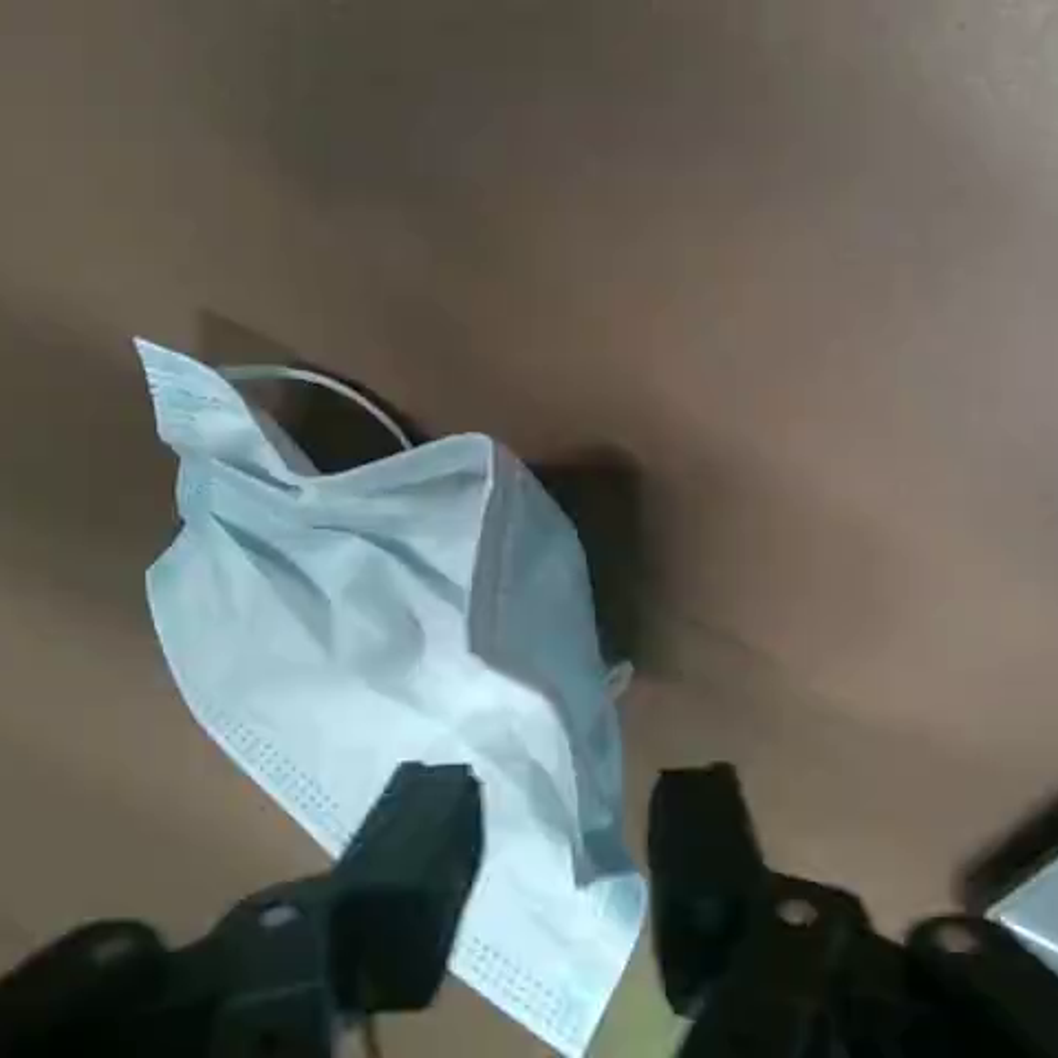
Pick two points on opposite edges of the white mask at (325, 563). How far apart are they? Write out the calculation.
Real size ≈ 13.9 cm
Edges: (152, 397), (625, 850)
Size in pixels = √((625 − 152)² + (850 − 397)²) = 655 px
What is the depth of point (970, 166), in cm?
14.3
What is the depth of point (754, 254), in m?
0.158
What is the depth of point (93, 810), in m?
0.305
